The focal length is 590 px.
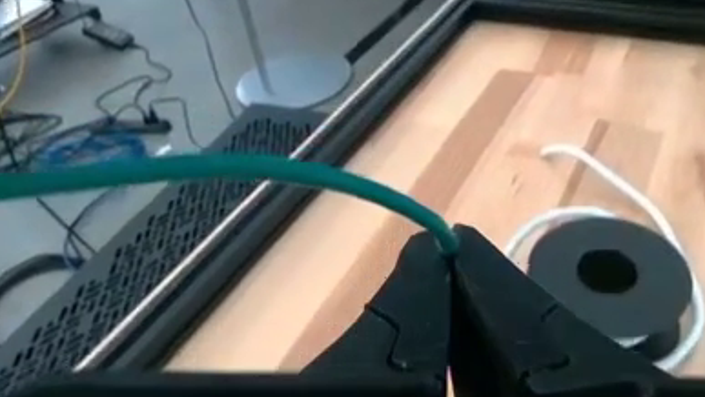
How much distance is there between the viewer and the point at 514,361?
0.064 meters

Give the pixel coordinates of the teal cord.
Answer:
[168, 173]

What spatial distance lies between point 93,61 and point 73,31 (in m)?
0.370

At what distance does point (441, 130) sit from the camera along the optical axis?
40.3cm

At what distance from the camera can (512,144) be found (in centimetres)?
37.8

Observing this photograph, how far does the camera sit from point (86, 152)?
1857mm

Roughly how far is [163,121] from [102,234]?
47.5 cm

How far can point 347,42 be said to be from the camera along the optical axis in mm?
2168

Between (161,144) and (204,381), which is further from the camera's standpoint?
(161,144)

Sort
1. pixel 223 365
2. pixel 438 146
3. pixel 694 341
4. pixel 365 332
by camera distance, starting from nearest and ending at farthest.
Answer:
pixel 365 332 → pixel 694 341 → pixel 223 365 → pixel 438 146

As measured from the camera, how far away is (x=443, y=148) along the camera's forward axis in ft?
1.270

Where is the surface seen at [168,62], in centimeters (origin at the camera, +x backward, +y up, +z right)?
(-227.9, 52.1, -70.1)

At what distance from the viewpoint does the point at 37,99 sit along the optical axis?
87.46 inches

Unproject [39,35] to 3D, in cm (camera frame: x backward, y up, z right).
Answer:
(-236.8, 64.7, -123.6)

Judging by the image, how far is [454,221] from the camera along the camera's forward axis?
0.336 metres

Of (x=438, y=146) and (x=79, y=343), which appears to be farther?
(x=79, y=343)

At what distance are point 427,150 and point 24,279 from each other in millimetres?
1422
